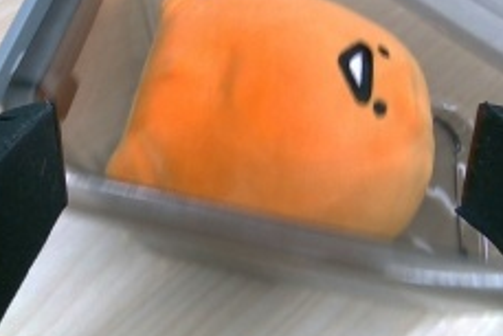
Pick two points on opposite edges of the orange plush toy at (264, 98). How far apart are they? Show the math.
True size ≈ 12.2 cm
Edge pixels: (145, 70), (431, 139)
Apparent size = √((431 - 145)² + (139 - 70)²) = 294 px
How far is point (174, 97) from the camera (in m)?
0.20
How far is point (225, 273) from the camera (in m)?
0.25
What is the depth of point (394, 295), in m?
0.24
